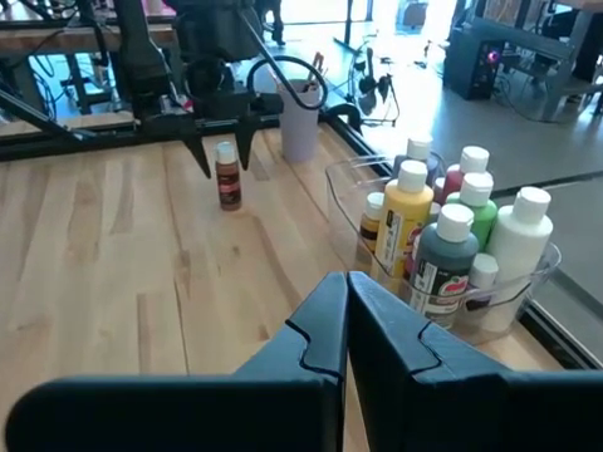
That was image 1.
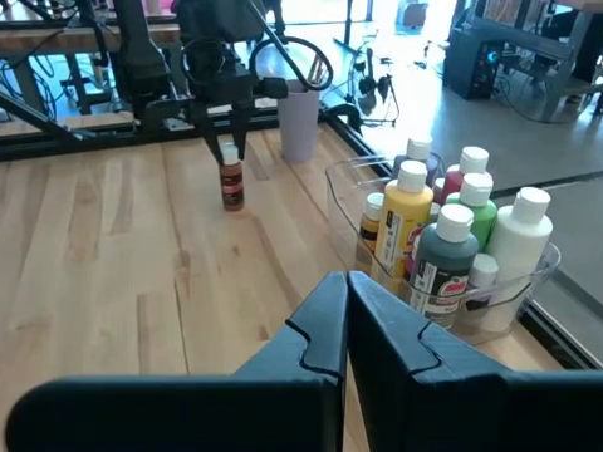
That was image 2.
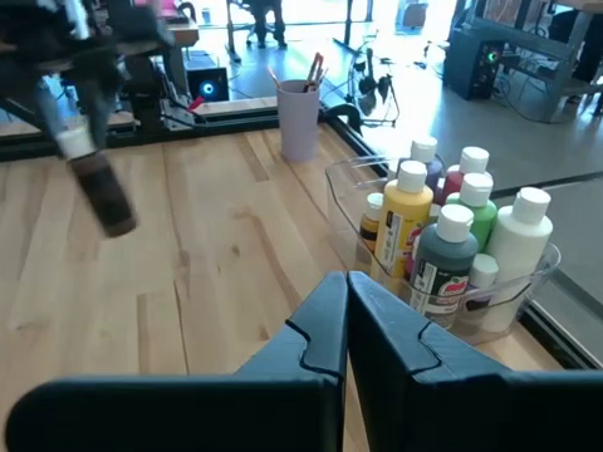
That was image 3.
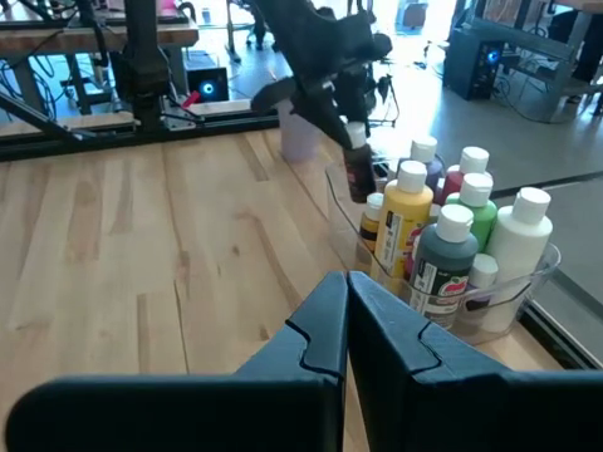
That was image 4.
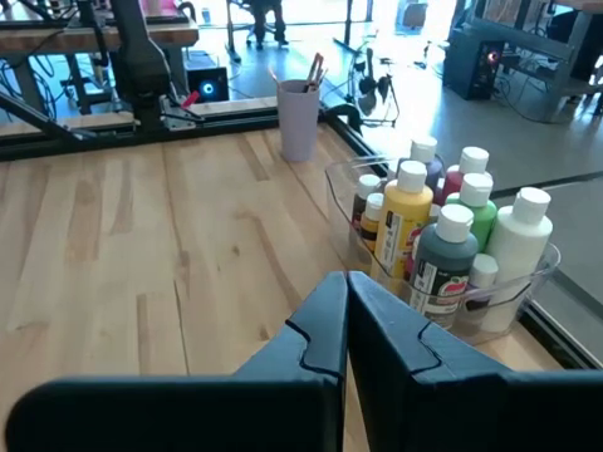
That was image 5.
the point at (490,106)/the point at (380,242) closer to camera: The point at (380,242).
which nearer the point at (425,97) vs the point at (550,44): The point at (550,44).
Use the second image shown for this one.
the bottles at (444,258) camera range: 33.7 cm.
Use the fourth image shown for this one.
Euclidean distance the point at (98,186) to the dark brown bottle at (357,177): 43.7 cm.
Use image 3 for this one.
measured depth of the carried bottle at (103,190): 35.2 cm.
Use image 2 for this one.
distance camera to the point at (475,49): 314.6 cm.
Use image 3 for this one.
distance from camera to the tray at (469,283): 37.3 cm.
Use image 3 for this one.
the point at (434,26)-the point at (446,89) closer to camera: The point at (446,89).
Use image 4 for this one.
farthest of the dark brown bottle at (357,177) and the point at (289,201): The point at (289,201).
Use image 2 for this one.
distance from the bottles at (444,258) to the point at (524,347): 17.6 cm.
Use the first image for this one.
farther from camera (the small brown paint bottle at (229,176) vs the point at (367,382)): The small brown paint bottle at (229,176).
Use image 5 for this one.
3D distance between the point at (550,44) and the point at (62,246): 338.4 cm.
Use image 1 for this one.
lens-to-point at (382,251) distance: 44.5 cm.
